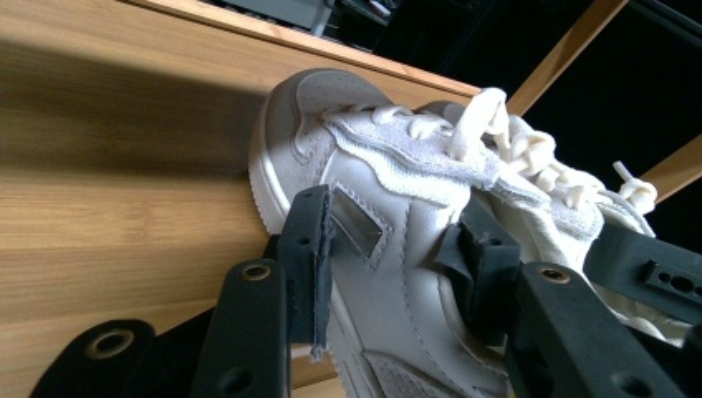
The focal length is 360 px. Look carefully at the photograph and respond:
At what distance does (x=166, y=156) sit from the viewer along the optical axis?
14.4cm

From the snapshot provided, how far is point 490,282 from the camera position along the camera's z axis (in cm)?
7.7

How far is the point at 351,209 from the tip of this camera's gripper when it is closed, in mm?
19

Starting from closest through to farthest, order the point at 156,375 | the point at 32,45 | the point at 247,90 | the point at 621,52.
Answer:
the point at 156,375
the point at 32,45
the point at 247,90
the point at 621,52

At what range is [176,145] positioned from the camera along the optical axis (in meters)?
0.150

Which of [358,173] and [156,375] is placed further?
[358,173]

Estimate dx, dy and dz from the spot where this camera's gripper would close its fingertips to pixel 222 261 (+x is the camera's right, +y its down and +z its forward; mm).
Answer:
(-54, 14, 12)

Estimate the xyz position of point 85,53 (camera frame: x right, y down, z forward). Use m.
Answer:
(-0.119, -0.065, 0.159)

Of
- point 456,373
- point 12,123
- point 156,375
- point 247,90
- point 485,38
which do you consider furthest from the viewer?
point 485,38

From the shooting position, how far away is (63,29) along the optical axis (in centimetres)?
16.4

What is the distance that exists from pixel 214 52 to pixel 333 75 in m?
0.091

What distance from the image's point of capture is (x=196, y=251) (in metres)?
0.123

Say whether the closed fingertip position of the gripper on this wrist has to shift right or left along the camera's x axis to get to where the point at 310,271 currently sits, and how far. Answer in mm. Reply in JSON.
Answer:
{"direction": "left", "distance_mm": 18}

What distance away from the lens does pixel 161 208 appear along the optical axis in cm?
12.8

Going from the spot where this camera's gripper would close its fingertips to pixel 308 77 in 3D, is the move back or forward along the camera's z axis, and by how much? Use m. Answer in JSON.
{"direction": "forward", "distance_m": 0.044}

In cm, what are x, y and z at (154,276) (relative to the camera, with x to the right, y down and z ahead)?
(-6.1, 2.4, 11.1)

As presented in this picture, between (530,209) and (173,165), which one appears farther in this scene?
(173,165)

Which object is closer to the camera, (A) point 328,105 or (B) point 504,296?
(B) point 504,296

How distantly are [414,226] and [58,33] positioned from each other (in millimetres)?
182

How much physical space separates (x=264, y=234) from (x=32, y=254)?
0.067 m

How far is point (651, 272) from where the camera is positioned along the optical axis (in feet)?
0.415

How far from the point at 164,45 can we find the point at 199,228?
0.119m

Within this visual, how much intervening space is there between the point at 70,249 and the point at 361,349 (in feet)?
0.294

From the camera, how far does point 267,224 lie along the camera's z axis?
0.132 m

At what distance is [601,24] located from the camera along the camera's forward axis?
0.289 meters

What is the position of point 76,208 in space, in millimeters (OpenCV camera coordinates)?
(-88, 3, 114)

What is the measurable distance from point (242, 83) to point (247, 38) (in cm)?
5.5
